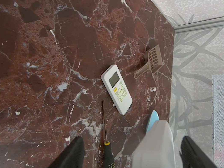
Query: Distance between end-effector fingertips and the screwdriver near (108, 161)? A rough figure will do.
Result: Approximately 32 cm.
